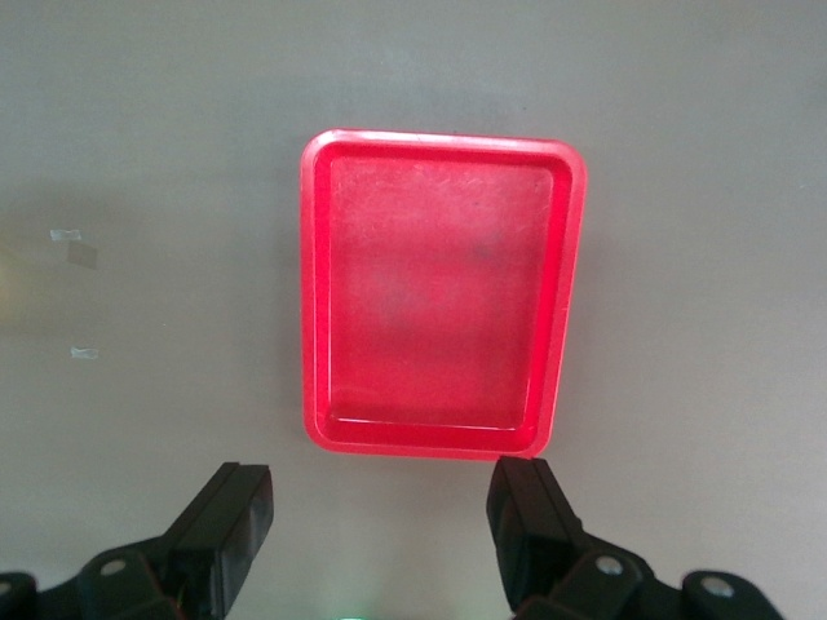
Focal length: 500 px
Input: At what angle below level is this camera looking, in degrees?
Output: Roughly 74°.
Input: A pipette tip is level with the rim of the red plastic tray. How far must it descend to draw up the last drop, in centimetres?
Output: Roughly 2.6cm.
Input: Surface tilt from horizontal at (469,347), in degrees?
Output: Roughly 0°.
